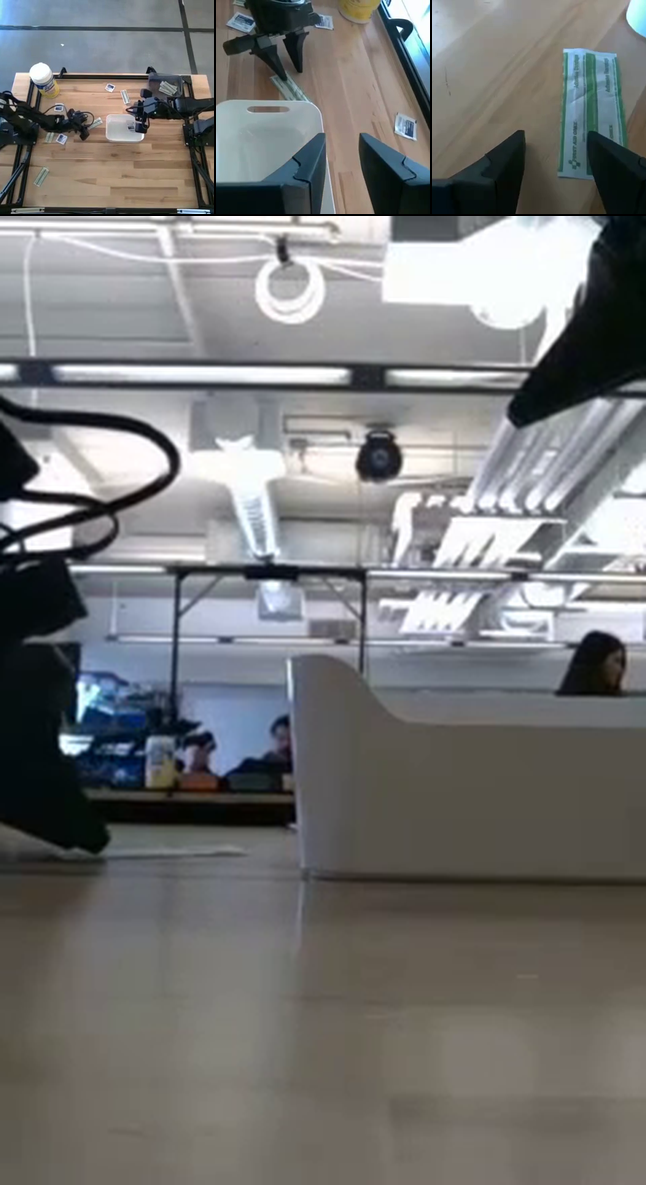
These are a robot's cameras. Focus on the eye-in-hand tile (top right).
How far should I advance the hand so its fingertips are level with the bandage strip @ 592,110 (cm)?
1.3
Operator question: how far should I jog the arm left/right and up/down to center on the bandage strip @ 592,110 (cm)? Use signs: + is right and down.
[2.0, -1.5]
